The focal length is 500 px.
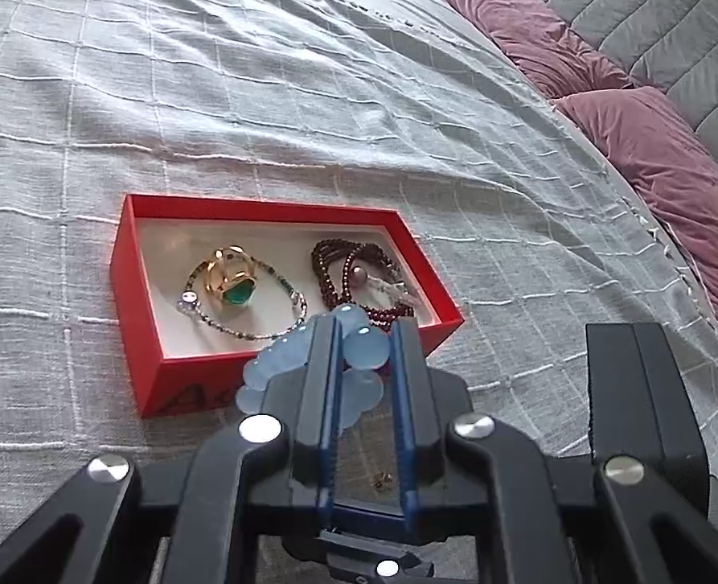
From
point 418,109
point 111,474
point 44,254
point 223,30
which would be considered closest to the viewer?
point 111,474

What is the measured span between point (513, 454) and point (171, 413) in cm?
18.6

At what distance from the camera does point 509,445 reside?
78 millimetres

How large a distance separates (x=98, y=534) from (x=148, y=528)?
0.014 meters

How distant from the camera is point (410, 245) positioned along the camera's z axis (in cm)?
31.7

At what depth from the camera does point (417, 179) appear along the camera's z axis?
1.490 feet

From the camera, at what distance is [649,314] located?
0.520 metres

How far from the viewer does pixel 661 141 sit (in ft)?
2.989

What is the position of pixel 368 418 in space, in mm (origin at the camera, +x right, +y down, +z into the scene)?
(5, 74, 280)

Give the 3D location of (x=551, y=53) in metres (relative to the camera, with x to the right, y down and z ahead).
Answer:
(0.528, -0.630, 1.156)

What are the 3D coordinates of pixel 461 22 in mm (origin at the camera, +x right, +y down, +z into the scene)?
(276, -709, 1160)

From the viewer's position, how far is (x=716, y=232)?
2.509 feet

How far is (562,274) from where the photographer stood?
50.7 centimetres

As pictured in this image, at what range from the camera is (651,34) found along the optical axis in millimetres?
1117

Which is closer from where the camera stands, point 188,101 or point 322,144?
point 188,101

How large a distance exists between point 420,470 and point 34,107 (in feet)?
1.178

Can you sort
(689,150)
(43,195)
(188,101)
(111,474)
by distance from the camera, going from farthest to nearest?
(689,150)
(188,101)
(43,195)
(111,474)

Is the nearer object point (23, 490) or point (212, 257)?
point (23, 490)

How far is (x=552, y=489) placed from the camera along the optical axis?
6.8 centimetres

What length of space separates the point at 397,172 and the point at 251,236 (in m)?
0.214

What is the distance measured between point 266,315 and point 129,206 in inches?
3.39

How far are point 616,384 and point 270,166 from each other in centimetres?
31.2
